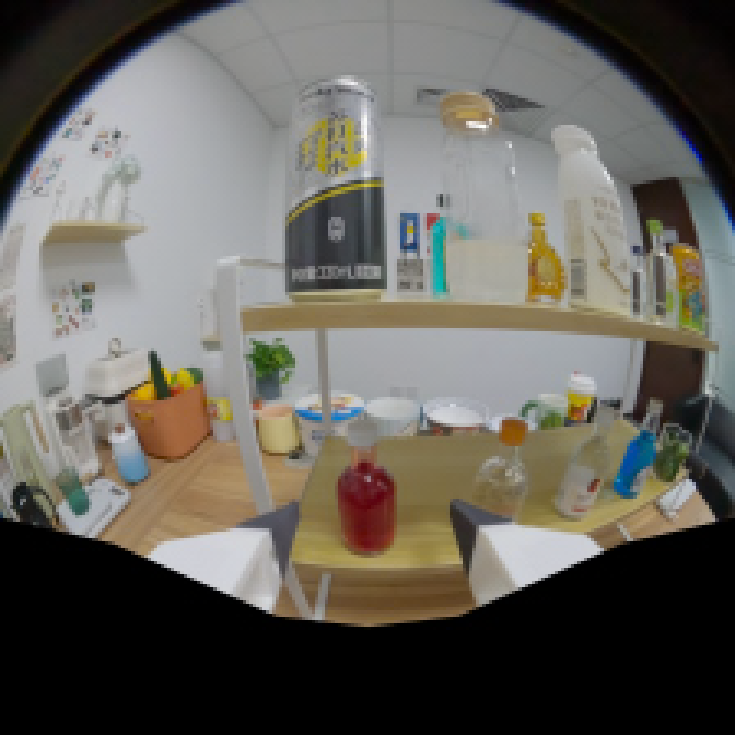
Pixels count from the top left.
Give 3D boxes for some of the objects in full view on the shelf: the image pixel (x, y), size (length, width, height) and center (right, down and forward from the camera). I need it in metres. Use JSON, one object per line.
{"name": "red liquid bottle", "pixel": [365, 490], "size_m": [0.032, 0.018, 0.099], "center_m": [0.000, 0.084, 0.164]}

